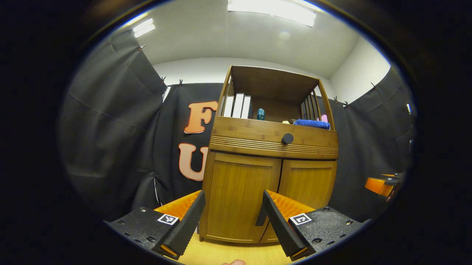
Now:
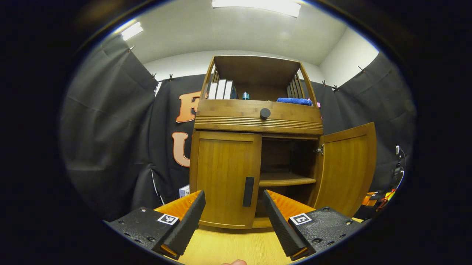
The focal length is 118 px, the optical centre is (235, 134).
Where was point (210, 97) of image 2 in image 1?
[226, 113]
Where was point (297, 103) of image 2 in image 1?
[316, 127]
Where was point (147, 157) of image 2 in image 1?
[150, 165]
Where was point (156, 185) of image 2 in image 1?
[158, 193]
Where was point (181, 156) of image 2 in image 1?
[188, 169]
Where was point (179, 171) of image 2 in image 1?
[183, 182]
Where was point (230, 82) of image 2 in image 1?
[248, 98]
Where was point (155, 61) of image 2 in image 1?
[164, 63]
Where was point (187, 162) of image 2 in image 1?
[194, 176]
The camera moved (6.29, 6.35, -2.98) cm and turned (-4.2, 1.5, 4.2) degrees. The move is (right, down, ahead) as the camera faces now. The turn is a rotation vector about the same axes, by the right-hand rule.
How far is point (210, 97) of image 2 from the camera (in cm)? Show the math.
In image 1: (226, 113)
Lens distortion: too large to triangulate
Depth ~ 58.8 cm
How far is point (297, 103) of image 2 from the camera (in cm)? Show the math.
In image 1: (316, 127)
Lens distortion: too large to triangulate
Depth ~ 47.8 cm
